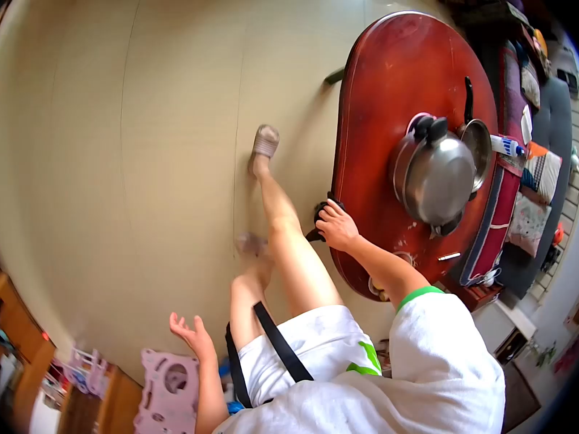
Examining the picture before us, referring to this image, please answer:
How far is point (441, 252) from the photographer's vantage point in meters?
0.781

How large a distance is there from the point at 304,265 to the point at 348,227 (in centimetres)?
15.4

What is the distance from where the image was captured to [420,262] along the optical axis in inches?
31.07

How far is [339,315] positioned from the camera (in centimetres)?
45.5

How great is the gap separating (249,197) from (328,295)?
697 millimetres

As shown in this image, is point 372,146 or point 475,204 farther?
point 475,204

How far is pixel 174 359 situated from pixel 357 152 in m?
1.945

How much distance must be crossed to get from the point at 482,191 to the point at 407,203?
54.6 cm

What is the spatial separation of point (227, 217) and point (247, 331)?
25.76 inches

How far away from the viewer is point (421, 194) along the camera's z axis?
18.20 inches

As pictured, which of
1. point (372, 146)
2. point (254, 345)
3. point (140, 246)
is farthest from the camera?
point (140, 246)

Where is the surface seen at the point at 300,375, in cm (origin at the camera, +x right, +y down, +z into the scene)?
(2.6, 29.3, 33.3)

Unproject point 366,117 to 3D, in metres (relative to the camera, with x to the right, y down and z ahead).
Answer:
(0.204, -0.256, 0.512)

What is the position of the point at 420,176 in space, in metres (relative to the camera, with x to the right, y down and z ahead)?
(0.313, -0.092, 0.456)

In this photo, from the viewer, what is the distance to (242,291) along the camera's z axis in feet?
2.126

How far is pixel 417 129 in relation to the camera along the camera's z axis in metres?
0.446

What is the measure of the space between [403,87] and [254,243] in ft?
3.071

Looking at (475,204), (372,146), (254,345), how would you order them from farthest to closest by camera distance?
(475,204), (372,146), (254,345)

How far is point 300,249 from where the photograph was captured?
54.4 centimetres

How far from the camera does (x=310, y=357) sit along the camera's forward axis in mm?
373

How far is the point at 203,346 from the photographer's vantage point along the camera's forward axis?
40.6 cm
